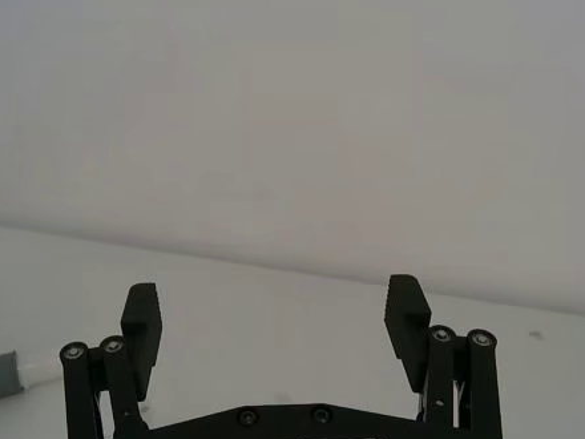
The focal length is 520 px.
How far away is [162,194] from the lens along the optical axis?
43.3cm

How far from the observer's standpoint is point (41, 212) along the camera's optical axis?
45.1 centimetres

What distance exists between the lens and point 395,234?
1.389 feet

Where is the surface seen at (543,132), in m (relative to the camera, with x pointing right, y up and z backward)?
(0.173, 0.060, -0.376)

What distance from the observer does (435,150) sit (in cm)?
38.9

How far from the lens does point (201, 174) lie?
16.58 inches

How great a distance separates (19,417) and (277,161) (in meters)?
0.247

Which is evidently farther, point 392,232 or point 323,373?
point 392,232

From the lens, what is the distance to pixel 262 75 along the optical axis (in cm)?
37.9

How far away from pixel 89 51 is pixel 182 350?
23.5 cm

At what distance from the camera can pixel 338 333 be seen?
351mm

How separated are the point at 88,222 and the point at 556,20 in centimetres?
38.4

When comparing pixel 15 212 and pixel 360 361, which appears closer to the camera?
pixel 360 361

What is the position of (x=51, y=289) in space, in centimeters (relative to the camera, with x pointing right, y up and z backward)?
(-17.3, -5.0, -36.1)

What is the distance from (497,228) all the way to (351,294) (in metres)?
0.124

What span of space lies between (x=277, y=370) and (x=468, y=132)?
0.214m

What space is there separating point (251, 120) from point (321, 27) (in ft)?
0.270

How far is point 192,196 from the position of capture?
0.431 meters

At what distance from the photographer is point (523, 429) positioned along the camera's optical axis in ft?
1.002

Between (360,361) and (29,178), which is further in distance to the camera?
(29,178)

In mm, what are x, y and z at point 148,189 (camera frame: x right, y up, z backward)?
(-121, 25, -432)
